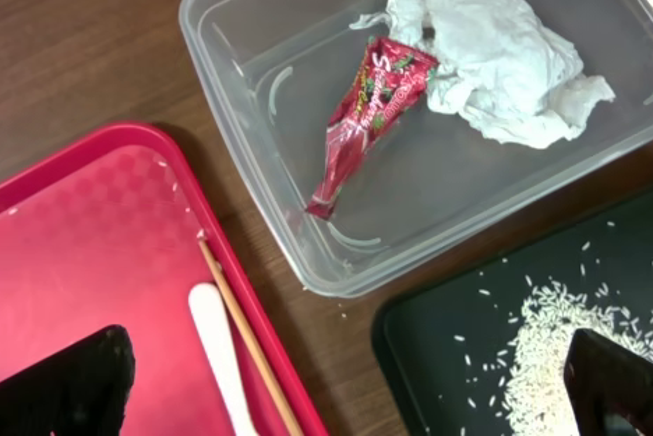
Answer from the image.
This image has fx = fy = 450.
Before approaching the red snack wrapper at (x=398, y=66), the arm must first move 33 mm to the right and 14 mm up.
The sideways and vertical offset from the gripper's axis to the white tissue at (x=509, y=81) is 97 mm to the right and 13 mm up.
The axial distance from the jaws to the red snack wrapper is 250 mm.
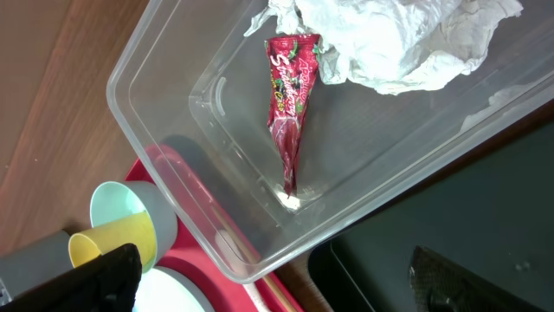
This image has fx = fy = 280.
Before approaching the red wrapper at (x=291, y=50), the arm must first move 12 mm to the right and 54 mm up.
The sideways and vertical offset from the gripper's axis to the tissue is 69 mm to the right and 63 mm up.
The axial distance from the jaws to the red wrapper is 166 mm.
